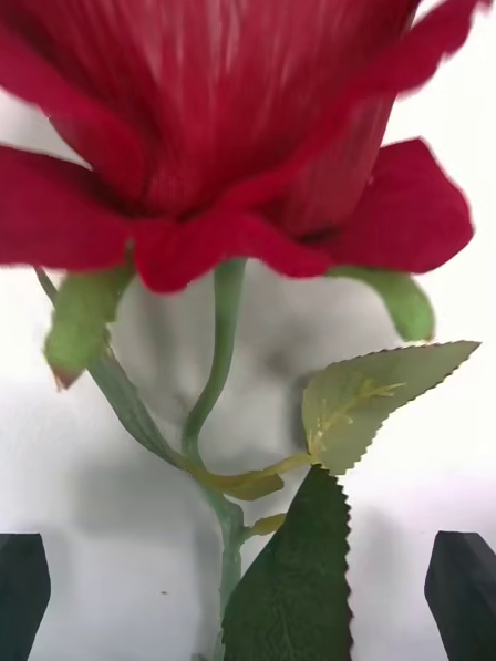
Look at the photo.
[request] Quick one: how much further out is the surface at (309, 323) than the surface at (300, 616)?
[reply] approx. 48 millimetres
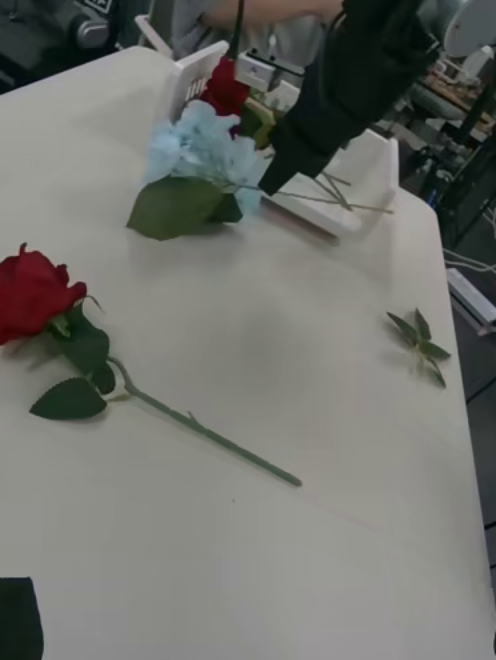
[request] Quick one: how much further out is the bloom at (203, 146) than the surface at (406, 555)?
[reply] approx. 147 millimetres
